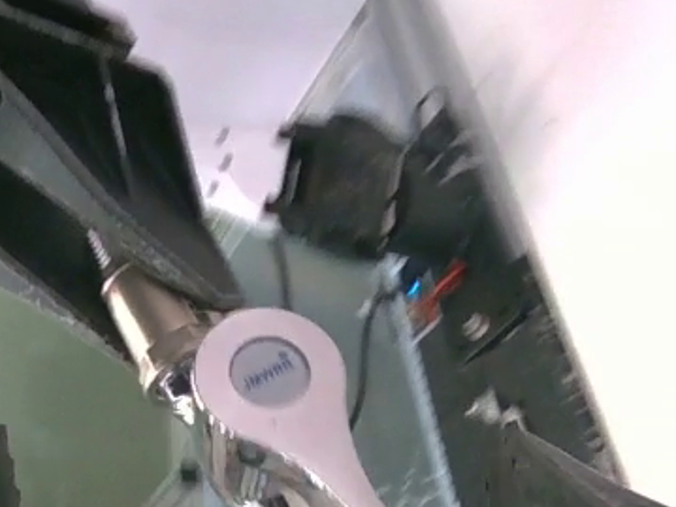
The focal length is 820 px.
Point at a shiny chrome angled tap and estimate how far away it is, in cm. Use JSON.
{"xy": [241, 370], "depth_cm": 18.0}
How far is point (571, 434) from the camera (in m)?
0.46
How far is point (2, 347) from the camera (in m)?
1.59
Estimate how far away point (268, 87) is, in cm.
83.8
